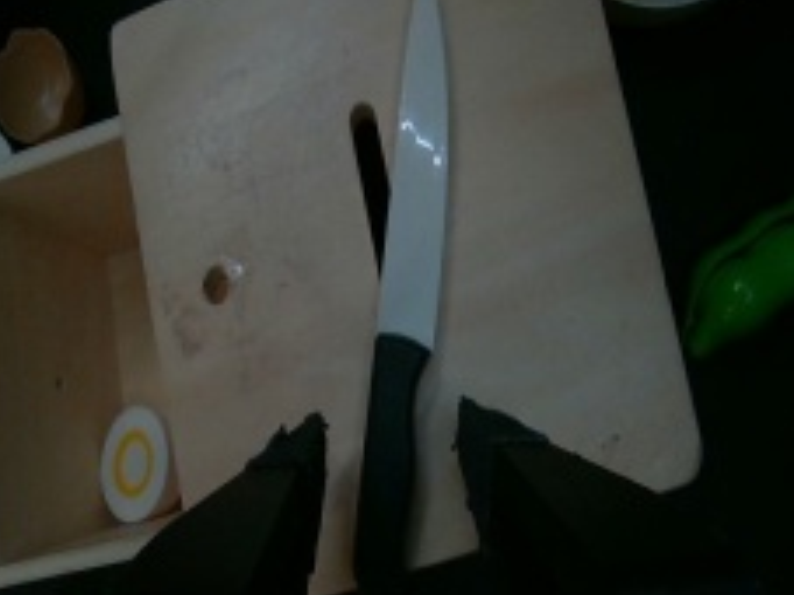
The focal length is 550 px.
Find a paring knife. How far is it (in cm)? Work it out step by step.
Location: (414, 239)
Endpoints: (381, 278), (440, 284)
Apparent span = sqrt((440 - 381)^2 + (284 - 278)^2) = 59 px
True span: about 1.7 cm
Distance from the camera = focal length * true span / apparent span = 550 * 1.7 / 59 = 15.8 cm
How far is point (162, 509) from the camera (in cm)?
24.4
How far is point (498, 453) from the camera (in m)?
0.114
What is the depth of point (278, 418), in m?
0.163
